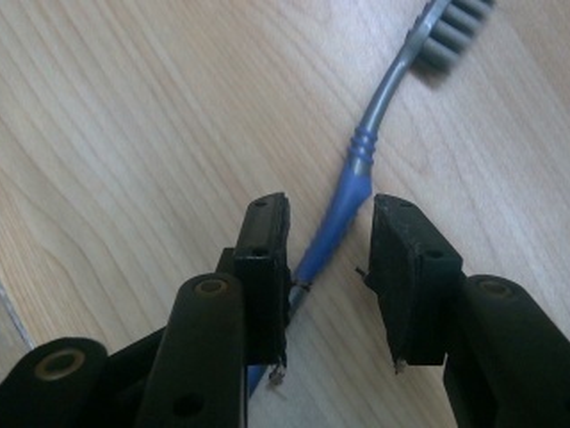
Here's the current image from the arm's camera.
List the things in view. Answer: A toothbrush, a black two-jaw gripper and a wood-grain surface.
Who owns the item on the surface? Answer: Can't tell from the photo.
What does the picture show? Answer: A black robotic gripper is open over a blue and grey toothbrush lying on a light wood-grain surface.
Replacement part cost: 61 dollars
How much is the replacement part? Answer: 61 dollars
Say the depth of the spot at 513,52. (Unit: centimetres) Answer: 12.0
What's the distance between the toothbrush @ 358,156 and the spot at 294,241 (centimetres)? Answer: 3.6
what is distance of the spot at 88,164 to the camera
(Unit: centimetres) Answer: 14.2
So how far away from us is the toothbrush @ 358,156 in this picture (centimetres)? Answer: 11.9
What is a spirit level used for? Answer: It checks whether a surface is perfectly horizontal or vertical.
